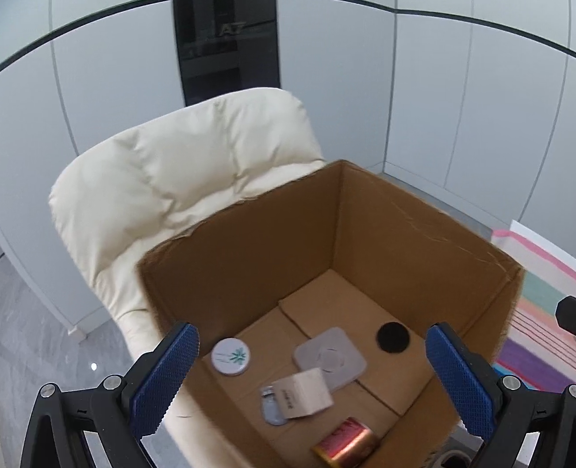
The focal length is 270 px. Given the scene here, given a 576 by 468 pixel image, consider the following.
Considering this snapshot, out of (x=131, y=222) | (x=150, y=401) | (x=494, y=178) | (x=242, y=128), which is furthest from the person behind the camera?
(x=494, y=178)

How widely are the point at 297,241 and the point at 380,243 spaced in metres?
0.118

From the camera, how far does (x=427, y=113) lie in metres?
1.191

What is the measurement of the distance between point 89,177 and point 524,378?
70.6 cm

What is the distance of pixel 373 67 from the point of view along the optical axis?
1.128m

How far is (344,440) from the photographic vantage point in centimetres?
22.8

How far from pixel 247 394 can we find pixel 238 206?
250 millimetres

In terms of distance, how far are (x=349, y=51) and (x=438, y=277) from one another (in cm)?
112.1

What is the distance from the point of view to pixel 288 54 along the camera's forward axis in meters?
0.859

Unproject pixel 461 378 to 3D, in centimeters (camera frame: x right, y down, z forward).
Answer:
(5.7, 4.8, 6.7)

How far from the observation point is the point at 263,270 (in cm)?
36.4

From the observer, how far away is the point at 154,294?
9.94 inches

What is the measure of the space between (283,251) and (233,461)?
27.1cm

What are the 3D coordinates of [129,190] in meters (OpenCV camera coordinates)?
(-0.245, -0.068, 0.363)

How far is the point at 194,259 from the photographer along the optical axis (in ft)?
0.902

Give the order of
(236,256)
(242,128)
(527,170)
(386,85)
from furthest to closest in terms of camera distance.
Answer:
(386,85), (527,170), (242,128), (236,256)

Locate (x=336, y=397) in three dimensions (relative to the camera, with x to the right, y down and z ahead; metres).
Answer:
(0.062, 0.220, 0.314)

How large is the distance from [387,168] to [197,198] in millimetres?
1418

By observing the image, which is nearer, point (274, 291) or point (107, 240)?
point (107, 240)

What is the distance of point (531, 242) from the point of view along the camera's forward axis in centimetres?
44.5

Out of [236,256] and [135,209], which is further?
[135,209]

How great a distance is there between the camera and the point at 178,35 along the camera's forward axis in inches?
23.97

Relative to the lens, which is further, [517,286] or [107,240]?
[107,240]
